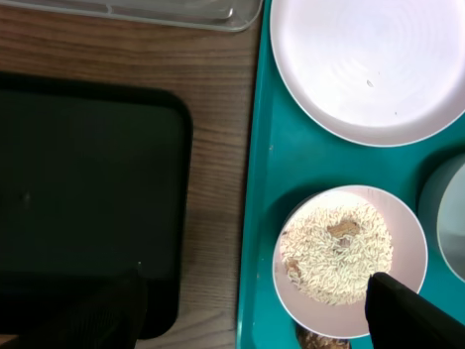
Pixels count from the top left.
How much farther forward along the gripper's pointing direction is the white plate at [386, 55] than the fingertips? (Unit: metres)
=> 0.213
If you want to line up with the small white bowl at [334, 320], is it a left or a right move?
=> right
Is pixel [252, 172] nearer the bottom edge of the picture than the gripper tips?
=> no
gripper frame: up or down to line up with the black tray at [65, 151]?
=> down
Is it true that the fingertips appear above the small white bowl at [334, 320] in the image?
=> yes
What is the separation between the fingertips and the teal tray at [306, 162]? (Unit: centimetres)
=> 18.9
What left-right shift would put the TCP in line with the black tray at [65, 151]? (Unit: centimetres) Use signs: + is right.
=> -15.3
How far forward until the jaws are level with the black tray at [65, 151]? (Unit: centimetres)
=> 16.6
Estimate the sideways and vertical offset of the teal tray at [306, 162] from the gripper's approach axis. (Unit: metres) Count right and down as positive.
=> [0.042, 0.041]
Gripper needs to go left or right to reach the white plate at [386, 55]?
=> right
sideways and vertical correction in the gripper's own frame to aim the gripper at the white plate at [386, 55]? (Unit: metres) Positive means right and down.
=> [0.107, -0.042]
